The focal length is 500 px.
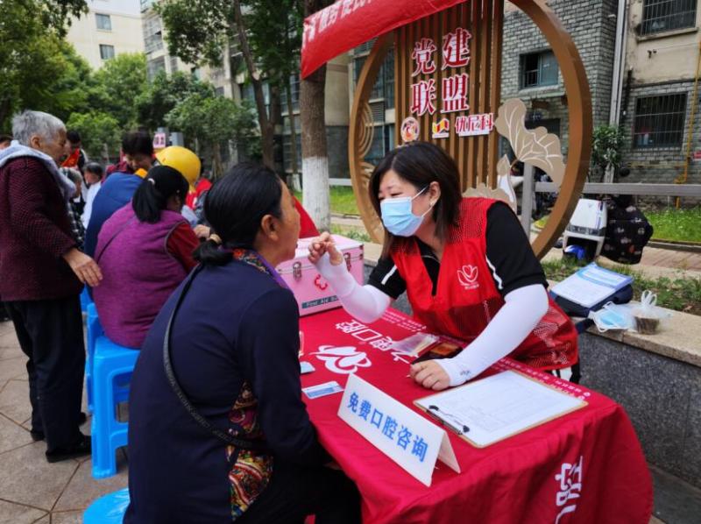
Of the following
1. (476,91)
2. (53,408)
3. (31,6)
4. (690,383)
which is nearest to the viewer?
(690,383)

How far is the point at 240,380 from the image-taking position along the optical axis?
117 centimetres

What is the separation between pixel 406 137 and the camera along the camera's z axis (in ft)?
11.9

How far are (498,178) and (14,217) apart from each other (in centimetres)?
255

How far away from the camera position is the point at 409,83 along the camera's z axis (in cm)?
354

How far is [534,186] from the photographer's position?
3.39 m

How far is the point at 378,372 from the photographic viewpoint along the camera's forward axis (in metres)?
1.59

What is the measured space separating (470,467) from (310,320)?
4.17ft

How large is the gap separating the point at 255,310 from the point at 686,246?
246 inches

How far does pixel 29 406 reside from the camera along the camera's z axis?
312 cm

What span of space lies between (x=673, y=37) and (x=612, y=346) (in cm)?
981

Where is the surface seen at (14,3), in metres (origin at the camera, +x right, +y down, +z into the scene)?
(-6.70, -5.15, 9.94)

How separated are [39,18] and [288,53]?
5.43m

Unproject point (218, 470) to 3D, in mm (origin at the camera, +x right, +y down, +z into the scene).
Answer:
(-307, 485, 1162)

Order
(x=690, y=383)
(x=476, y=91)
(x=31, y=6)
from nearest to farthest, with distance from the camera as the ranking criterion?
(x=690, y=383)
(x=476, y=91)
(x=31, y=6)

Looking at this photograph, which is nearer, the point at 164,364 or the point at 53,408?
the point at 164,364

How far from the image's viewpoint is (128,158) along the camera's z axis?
3.62 metres

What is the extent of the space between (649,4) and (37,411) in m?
11.9

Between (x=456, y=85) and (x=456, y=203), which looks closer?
(x=456, y=203)

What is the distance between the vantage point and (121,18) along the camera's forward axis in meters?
34.9

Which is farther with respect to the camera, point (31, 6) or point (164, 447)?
point (31, 6)

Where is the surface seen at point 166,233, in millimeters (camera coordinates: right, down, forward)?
(-839, -130, 2277)

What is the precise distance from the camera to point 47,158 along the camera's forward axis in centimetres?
231
